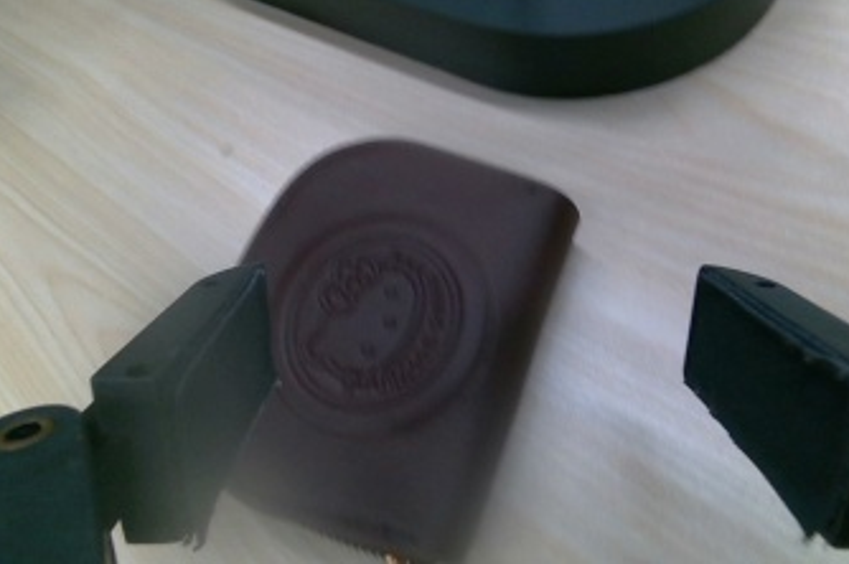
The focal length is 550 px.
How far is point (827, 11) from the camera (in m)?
0.187
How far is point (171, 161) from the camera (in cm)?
22.4
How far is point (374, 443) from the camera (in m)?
0.128
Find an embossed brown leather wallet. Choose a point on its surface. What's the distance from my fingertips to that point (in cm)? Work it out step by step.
Where the fingertips would meet: pixel (472, 301), depth ≈ 11.2 cm
Embossed brown leather wallet: pixel (413, 240), depth ≈ 15.0 cm
Ahead = object depth − fingertip depth = 15.0 − 11.2 = 3.8 cm
Right of the fingertips ≈ -1.3 cm
Down from the fingertips ≈ -1.4 cm
Straight-line distance = √(ahead² + right² + down²) = √(3.8² + (-1.3)² + (-1.4)²) = 4.3 cm
